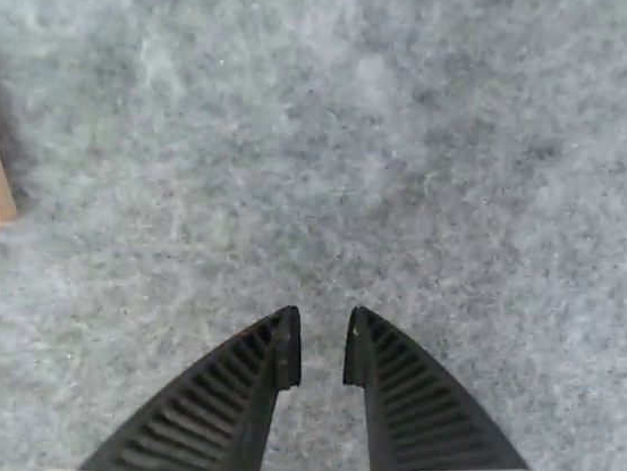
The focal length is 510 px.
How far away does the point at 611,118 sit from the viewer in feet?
0.46

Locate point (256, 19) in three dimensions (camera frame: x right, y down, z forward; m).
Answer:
(-0.014, -0.055, 0.132)

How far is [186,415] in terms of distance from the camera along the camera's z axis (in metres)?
0.09

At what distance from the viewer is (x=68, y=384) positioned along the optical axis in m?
0.14

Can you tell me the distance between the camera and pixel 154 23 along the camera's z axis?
131mm

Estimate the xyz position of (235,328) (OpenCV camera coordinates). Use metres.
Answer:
(-0.021, 0.025, 0.138)

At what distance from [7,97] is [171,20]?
0.04m

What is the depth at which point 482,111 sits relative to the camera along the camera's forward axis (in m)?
0.14

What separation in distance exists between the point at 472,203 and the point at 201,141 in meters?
0.07

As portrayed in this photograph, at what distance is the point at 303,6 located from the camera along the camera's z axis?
0.436 feet

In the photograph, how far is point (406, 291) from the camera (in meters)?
0.14

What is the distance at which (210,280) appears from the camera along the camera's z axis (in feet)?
0.45

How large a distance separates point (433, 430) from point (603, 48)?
0.379 ft

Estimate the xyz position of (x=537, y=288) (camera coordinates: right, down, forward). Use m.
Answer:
(0.064, 0.015, 0.143)

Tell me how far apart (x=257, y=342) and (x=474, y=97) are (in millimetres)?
86

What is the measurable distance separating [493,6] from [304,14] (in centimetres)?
5.1

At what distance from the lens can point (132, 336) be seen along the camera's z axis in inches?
5.36
